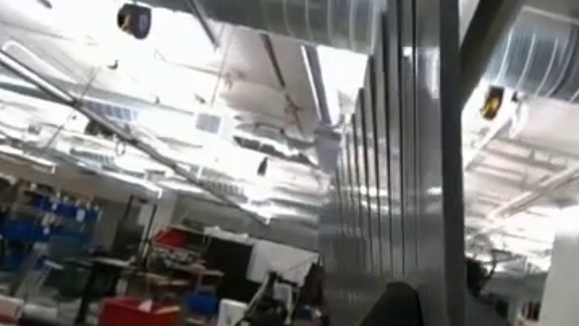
How long would a straight line from pixel column 447, row 79 to pixel column 476, row 39 be?
A: 1.29 m
B: 2.66 m
C: 0.90 m
D: 1.85 m
Answer: D
What's the depth of pixel column 202, row 0 in this frame?
A: 2.85 m
B: 5.38 m
C: 19.16 m
D: 10.15 m
Answer: A
What distance is pixel column 453, row 207 from the camera at?
A: 0.07 m
B: 0.05 m
Answer: A
Work out how far pixel column 476, row 39 is from the camera's viewpoint.
A: 1.77 m
B: 0.94 m
Answer: A
From where this photo was taken, how far away is pixel column 447, row 79?
A: 0.14 m
B: 0.07 m
Answer: B
please estimate depth for pixel column 308, row 7
A: 24.18 m
B: 5.58 m
C: 11.62 m
D: 2.68 m
Answer: D
